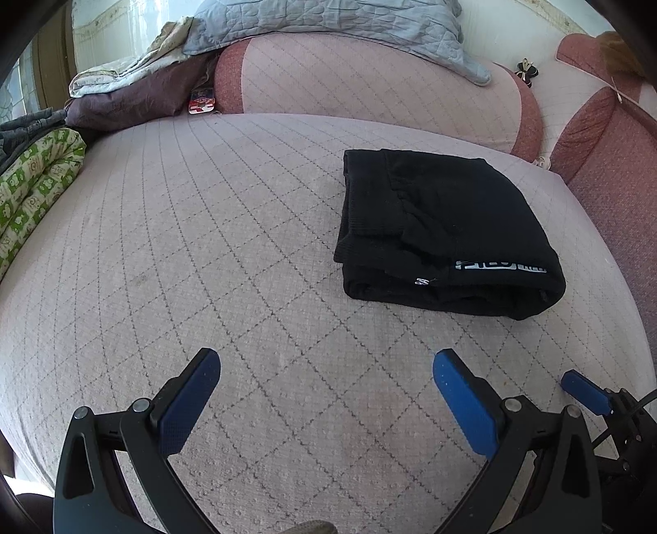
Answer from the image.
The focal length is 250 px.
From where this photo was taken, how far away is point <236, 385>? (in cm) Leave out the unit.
13.8
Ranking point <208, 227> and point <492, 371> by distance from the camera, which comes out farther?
point <208, 227>
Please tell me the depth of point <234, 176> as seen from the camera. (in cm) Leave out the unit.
27.3
